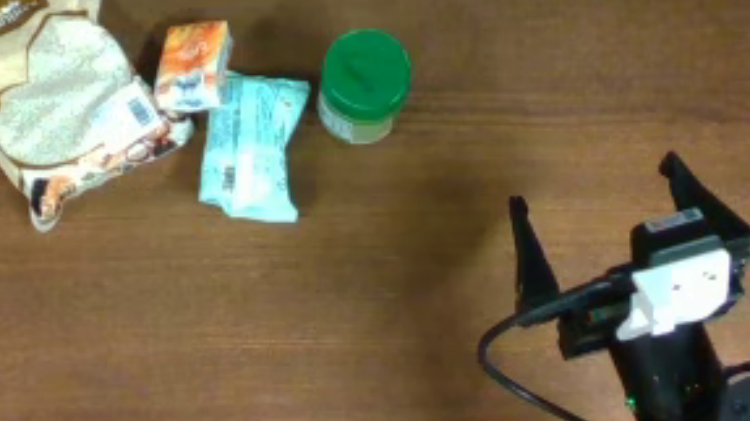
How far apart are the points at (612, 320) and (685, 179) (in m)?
0.110
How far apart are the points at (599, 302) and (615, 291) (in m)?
0.011
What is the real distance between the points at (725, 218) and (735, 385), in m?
0.136
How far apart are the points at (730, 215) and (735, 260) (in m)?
0.028
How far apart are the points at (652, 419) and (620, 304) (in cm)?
6.9
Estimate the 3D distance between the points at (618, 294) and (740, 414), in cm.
11.2
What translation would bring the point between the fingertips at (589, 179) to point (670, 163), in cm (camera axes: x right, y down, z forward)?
4.7, -1.1, -1.3
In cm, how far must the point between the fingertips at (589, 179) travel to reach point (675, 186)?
5.4
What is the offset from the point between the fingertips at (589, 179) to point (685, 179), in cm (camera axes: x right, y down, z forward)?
5.3, -0.2, -2.5
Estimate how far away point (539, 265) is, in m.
0.718
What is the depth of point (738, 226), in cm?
70.8
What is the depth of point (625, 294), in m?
0.698
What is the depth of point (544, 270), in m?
0.715
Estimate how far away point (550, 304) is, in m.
0.701
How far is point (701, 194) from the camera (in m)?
0.730
